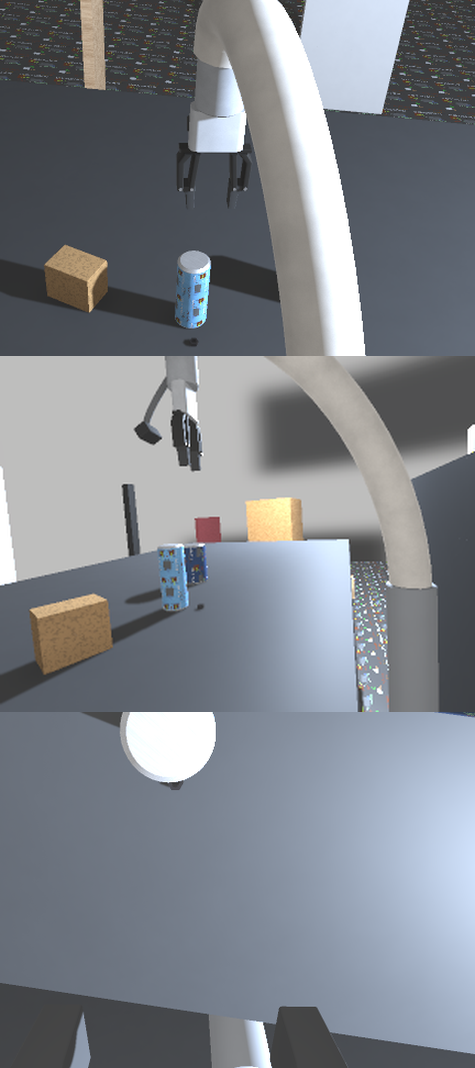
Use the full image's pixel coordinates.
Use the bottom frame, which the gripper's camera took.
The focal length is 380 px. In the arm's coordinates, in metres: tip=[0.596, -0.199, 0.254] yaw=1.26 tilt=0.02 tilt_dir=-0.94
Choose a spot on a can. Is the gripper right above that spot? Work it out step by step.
Can: pixel (167, 743)
Spot straight below the gripper: (185, 778)
Offset right in the picture: about -0.010 m
Offset up in the picture: about 0.049 m
Picture right, in the arm's axes = (cos(yaw), sin(yaw)) = (cos(1.26), sin(1.26)) = (0.306, 0.952)
Picture up, in the arm's axes = (-sin(yaw), cos(yaw)) = (-0.952, 0.306)
Move = offset right * picture right + offset up * picture up = -0.010 * (0.306, 0.952) + 0.049 * (-0.952, 0.306) = (-0.050, 0.005) m
Goal = tip + move = (0.596, -0.199) + (-0.050, 0.005) = (0.546, -0.194) m
Length of the move = sqrt((-0.050)^2 + 0.005^2) = 0.050 m
Lined up (within 0.02 m)? 0.050 >= 0.02, so no
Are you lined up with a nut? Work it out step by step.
Nut: pixel (175, 786)
Spot straight below the gripper: (185, 778)
Offset right in the picture: about -0.010 m
Offset up in the picture: about -0.006 m
Picture right, in the arm's axes = (cos(yaw), sin(yaw)) = (cos(1.26), sin(1.26)) = (0.306, 0.952)
Picture up, in the arm's axes = (-sin(yaw), cos(yaw)) = (-0.952, 0.306)
Move = offset right * picture right + offset up * picture up = -0.010 * (0.306, 0.952) + (-0.006) * (-0.952, 0.306) = (0.003, -0.011) m
Goal = tip + move = (0.596, -0.199) + (0.003, -0.011) = (0.599, -0.210) m
Length of the move = sqrt(0.003^2 + (-0.011)^2) = 0.011 m
Lined up (within 0.02 m)? 0.011 < 0.02, so yes
